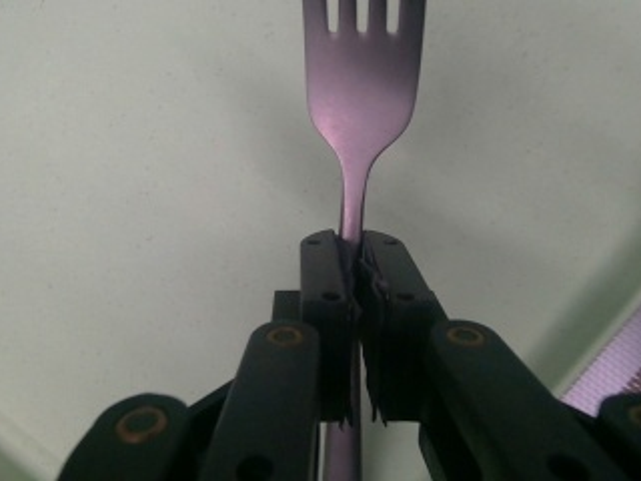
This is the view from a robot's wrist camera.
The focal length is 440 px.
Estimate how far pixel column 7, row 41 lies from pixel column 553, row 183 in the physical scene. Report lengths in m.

About 0.188 m, straight-line.

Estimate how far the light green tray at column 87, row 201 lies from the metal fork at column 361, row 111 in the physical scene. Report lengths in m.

About 0.107 m, straight-line.

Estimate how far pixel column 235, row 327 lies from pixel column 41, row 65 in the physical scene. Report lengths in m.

About 0.114 m, straight-line.

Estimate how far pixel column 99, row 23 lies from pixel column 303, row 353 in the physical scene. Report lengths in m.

About 0.139 m, straight-line.

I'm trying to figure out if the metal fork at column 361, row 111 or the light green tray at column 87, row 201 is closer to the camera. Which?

The closer one is the metal fork.

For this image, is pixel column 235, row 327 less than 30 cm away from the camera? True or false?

True.

